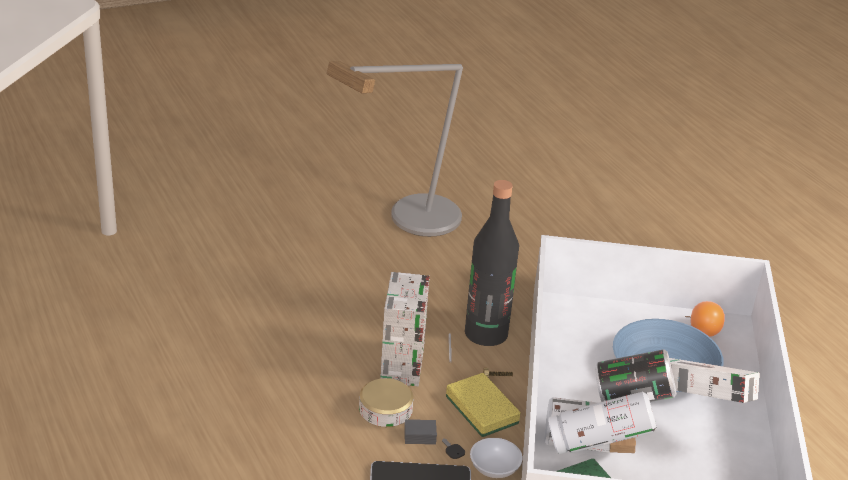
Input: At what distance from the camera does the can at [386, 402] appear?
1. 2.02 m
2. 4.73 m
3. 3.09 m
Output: 1.
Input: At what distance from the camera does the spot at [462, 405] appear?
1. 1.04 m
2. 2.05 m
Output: 2.
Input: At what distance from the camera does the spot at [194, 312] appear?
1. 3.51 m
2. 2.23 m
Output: 2.
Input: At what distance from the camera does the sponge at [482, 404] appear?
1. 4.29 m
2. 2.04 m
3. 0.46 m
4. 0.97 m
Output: 2.
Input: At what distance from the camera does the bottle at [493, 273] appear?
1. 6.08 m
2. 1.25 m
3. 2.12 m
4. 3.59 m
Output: 3.
